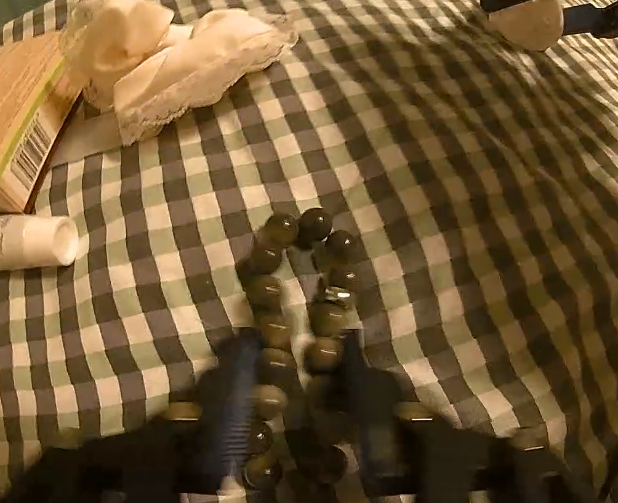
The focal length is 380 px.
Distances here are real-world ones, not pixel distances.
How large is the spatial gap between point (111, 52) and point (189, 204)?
0.072 meters

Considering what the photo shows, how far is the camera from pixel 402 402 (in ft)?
0.287

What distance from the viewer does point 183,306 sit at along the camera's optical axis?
118 millimetres

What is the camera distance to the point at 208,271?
0.404 ft

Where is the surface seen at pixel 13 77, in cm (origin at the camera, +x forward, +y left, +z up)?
(12.6, 14.2, 8.3)

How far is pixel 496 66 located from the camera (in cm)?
16.9

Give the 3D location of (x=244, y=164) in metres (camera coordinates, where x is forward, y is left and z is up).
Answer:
(0.140, 0.024, 0.033)

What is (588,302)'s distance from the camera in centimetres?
11.7

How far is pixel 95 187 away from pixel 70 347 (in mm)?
65

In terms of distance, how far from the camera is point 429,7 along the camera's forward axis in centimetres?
19.1

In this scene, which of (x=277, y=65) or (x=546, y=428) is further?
(x=277, y=65)

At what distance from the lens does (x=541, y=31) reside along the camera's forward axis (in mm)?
166

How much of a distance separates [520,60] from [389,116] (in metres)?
0.110

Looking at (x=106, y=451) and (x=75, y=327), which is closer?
(x=106, y=451)

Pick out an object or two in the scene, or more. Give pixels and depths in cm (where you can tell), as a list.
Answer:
- bead bracelet (298, 316)
- checked bed cover (464, 193): 13.6 cm

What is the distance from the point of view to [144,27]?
0.120 meters

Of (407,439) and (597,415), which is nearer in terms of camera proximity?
(407,439)

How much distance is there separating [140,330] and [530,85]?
0.713 ft
